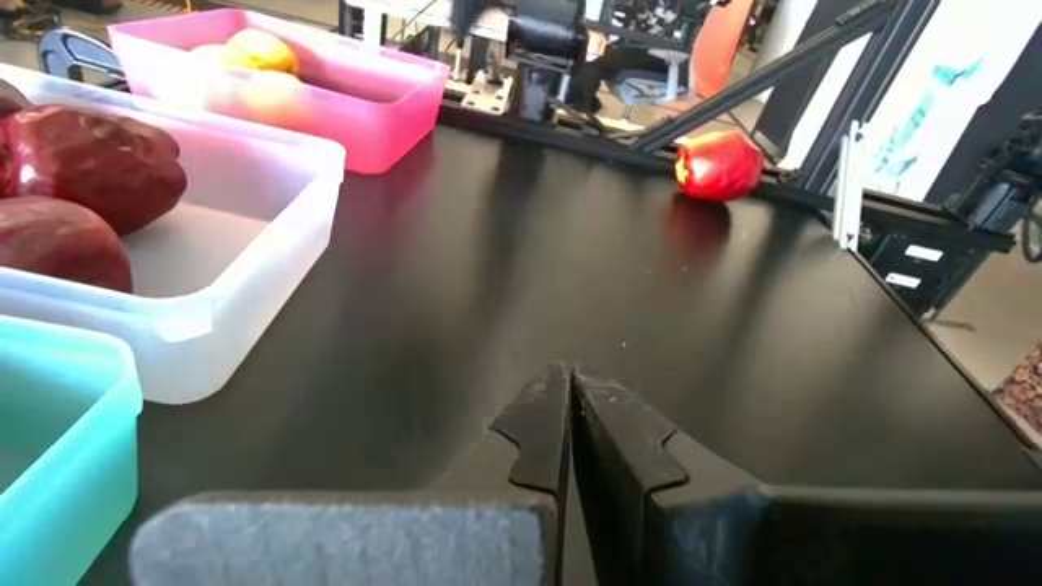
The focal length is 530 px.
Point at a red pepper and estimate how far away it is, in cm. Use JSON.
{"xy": [718, 165], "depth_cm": 55.3}
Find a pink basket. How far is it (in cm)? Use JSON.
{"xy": [370, 74], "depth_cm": 60.5}
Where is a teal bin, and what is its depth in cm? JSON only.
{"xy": [70, 389], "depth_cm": 18.8}
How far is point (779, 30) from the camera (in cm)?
459.4
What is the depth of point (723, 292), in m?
0.431
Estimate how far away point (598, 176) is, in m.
0.580
